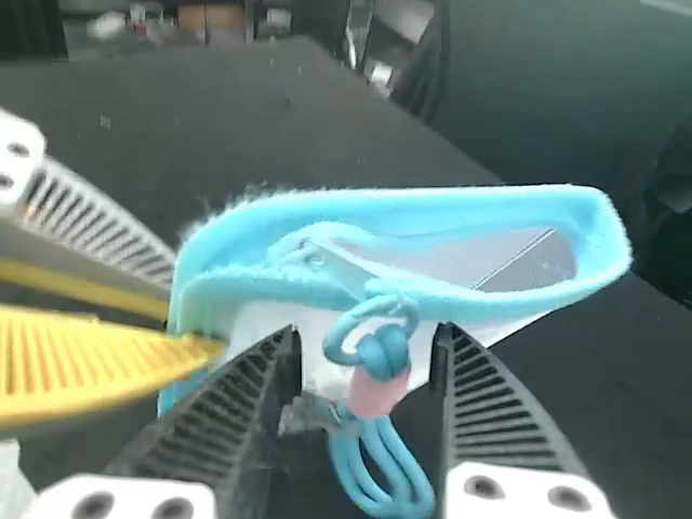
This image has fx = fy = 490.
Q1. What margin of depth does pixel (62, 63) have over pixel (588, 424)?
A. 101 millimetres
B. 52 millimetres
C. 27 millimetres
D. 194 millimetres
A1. D. 194 millimetres

